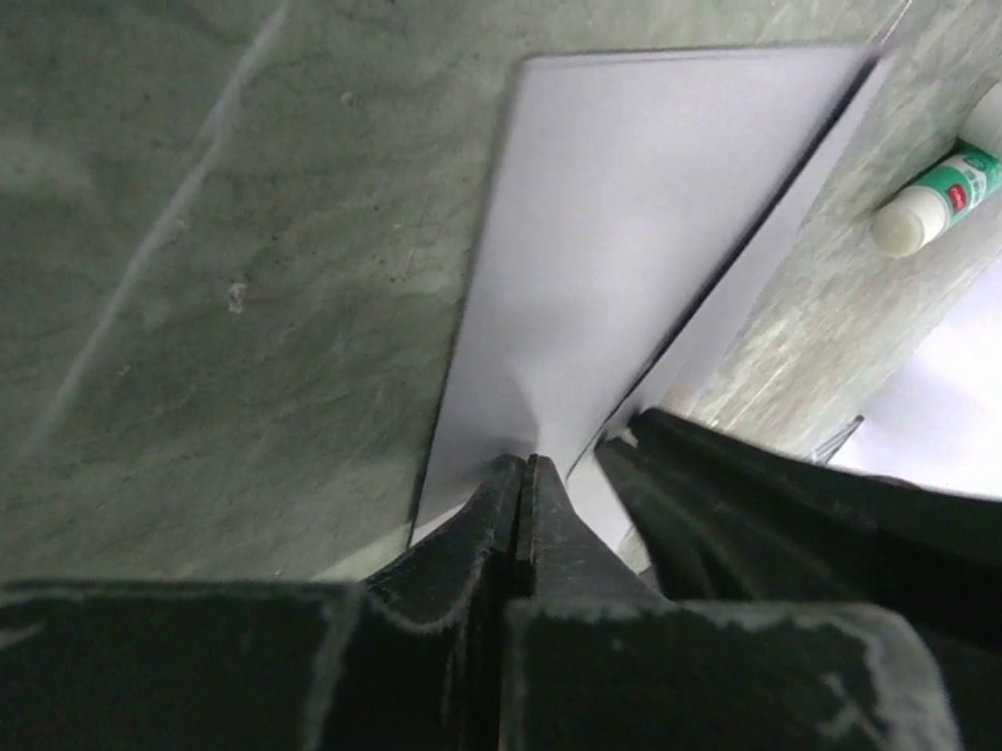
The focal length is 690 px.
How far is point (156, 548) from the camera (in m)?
0.09
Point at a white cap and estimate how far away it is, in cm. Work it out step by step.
Position in the image: (912, 218)
Edge pixels: (892, 201), (927, 242)
Span in pixels = √((927 - 892)² + (242 - 201)²) = 54 px
Physical span ≈ 1.7 cm
Distance = focal length × physical span / span in pixels = 690 × 1.7 / 54 = 21.7 cm
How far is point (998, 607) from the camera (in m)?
0.12
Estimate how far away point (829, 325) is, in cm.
29.8
